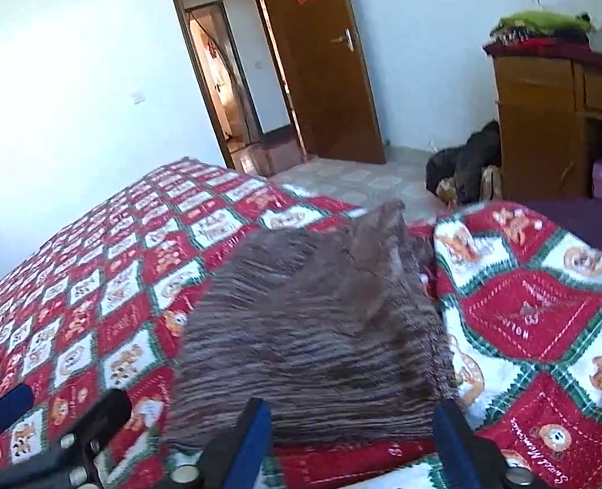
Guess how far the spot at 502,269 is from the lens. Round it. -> 26 centimeters
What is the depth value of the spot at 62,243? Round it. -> 106 centimeters
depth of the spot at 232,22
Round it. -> 366 centimeters
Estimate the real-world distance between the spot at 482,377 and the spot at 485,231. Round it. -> 16 centimeters
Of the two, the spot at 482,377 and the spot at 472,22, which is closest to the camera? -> the spot at 482,377
